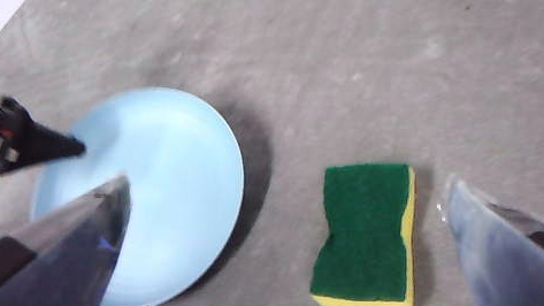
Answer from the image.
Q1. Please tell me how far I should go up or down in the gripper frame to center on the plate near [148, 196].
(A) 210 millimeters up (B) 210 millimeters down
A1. B

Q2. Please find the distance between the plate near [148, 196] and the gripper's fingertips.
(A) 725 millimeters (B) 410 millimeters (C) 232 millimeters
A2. B

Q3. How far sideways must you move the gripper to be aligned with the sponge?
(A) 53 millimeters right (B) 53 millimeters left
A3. A

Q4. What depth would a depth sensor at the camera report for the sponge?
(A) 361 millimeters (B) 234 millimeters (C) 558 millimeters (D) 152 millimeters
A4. A

